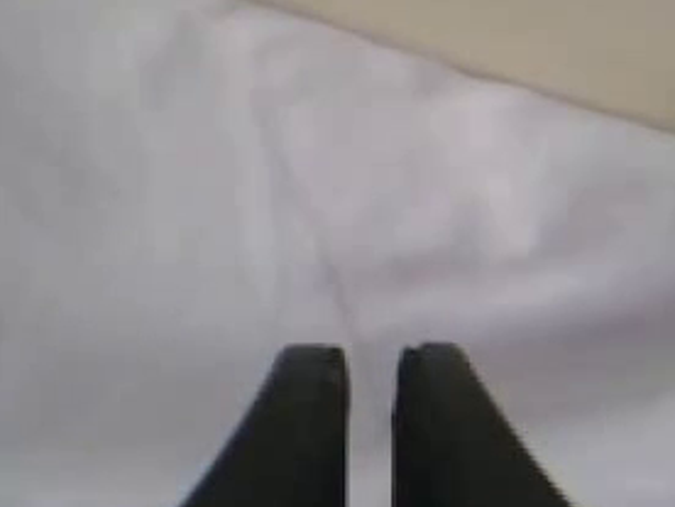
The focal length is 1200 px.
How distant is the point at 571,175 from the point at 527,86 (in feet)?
0.058

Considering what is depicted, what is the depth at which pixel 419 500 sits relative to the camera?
0.097 metres

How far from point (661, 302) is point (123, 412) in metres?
0.107

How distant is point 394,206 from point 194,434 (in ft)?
0.197

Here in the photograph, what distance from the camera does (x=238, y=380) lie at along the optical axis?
23.8 cm

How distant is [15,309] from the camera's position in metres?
0.250

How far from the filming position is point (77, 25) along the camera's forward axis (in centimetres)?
23.9

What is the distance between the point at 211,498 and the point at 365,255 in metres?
0.140

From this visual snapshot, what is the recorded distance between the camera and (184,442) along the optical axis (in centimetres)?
24.2

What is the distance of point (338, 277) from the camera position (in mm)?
231

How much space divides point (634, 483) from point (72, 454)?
0.110 metres

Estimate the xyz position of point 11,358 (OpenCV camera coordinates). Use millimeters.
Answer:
(-66, 21, 252)

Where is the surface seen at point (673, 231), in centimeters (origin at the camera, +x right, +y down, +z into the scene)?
(5.9, -0.4, 21.1)

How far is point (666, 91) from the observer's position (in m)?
0.208

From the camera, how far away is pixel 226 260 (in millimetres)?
236

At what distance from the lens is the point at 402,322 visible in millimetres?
228

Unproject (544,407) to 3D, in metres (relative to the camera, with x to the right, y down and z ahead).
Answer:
(0.037, 0.027, 0.220)
